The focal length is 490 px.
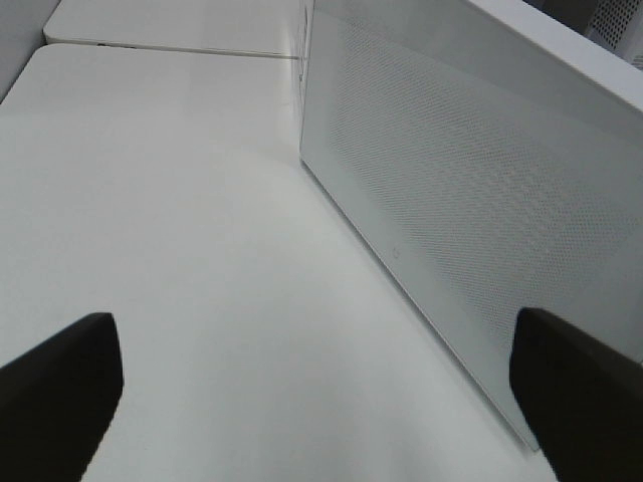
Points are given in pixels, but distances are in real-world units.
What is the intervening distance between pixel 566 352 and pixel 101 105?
0.614m

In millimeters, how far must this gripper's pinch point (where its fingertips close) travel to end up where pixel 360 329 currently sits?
308

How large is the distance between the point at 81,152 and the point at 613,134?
50.5 centimetres

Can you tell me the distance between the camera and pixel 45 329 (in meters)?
0.399

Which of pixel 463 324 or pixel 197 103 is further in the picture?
pixel 197 103

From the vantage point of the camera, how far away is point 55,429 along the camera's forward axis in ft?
0.305

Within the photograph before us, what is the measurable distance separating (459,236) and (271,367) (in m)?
0.177

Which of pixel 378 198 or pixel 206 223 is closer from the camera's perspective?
pixel 378 198

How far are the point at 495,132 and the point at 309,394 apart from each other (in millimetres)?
232

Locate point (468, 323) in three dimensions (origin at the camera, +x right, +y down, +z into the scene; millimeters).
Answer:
(113, 80, 379)

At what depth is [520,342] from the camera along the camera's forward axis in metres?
0.118

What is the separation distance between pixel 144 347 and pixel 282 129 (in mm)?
308

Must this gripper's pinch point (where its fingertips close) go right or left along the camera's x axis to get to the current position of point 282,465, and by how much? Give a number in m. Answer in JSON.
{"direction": "left", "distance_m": 0.025}

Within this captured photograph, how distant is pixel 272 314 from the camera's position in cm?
42.4

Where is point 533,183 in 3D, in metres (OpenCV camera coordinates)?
(0.121, -0.020, 0.281)

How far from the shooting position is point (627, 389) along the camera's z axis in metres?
0.083

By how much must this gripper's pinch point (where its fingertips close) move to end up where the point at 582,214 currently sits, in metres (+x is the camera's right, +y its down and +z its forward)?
(0.137, -0.034, 0.140)

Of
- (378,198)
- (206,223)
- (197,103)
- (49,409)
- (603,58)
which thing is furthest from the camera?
(197,103)

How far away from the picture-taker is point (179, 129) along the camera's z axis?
58.3 cm

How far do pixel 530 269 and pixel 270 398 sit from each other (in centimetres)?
20.8

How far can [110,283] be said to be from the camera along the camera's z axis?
0.433 meters

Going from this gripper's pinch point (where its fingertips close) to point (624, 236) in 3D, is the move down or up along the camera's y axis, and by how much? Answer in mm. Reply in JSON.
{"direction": "up", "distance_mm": 23}

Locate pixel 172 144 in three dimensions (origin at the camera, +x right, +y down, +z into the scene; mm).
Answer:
(-167, -85, 564)

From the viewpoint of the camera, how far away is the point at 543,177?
0.274 m

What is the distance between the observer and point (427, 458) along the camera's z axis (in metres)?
0.354

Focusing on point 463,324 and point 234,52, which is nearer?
point 463,324

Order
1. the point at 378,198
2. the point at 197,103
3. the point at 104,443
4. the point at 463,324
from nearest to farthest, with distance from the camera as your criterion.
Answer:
the point at 104,443 < the point at 463,324 < the point at 378,198 < the point at 197,103
